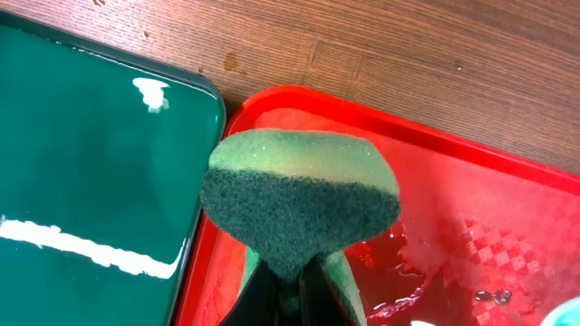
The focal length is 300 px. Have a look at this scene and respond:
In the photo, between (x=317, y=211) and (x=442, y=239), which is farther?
(x=442, y=239)

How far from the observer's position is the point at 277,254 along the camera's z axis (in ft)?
0.253

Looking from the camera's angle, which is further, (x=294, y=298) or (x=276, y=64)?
(x=276, y=64)

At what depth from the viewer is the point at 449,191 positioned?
0.810 ft

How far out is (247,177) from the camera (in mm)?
73

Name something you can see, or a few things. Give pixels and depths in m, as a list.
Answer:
- green sponge (299, 199): 0.074 m

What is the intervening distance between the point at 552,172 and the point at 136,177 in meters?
0.330

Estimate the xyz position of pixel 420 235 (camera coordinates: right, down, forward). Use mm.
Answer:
(112, 62, 252)

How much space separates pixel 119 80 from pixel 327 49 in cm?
15.2

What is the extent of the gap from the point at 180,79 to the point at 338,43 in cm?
11.8

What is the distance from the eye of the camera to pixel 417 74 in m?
0.229

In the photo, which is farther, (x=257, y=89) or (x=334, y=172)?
(x=257, y=89)

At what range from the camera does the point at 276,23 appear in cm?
21.3

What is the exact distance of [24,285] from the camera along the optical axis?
0.228m

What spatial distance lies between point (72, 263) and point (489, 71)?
0.365 metres

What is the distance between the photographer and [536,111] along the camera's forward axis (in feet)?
0.800

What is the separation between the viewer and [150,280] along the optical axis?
237 millimetres

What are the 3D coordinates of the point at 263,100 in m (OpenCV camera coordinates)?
(-0.020, -0.044, 0.207)
